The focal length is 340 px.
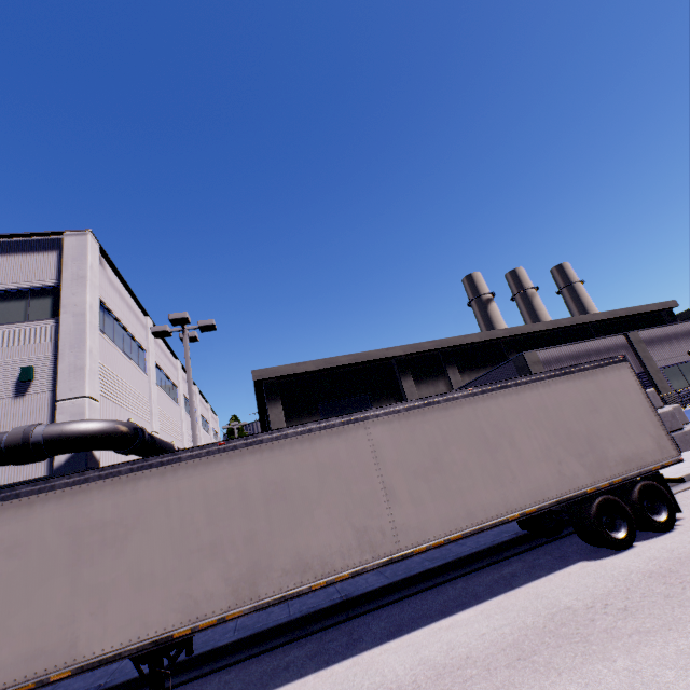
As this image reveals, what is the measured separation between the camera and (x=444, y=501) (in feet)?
22.8

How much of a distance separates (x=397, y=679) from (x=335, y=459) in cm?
332

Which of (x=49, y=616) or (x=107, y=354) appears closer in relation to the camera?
(x=49, y=616)

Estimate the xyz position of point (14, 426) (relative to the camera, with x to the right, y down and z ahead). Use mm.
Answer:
(-11329, 2791, 11828)

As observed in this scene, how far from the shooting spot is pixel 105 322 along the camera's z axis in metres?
15.9

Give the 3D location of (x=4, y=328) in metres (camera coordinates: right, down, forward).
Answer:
(-12.79, -0.63, 12.98)

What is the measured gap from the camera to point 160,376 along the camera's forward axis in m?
24.0

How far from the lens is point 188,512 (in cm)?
603

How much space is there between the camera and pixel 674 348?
22203 mm

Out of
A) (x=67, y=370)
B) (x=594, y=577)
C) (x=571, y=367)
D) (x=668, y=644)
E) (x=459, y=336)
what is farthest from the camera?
(x=459, y=336)

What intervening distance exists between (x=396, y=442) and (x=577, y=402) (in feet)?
16.0

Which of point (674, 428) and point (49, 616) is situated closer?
point (49, 616)

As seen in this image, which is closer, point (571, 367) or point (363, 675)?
point (363, 675)

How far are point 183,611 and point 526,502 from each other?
670 cm

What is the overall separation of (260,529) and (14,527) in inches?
151

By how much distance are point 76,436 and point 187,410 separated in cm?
2153

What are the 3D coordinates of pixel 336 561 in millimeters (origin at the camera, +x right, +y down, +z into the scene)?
(-145, 3874, 6184)

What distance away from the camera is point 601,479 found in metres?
7.82

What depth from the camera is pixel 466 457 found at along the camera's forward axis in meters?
7.40

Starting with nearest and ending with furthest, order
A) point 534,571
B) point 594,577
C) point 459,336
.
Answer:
1. point 594,577
2. point 534,571
3. point 459,336

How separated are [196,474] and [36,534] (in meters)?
2.45

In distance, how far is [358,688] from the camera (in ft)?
16.7

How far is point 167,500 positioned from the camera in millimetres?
6035
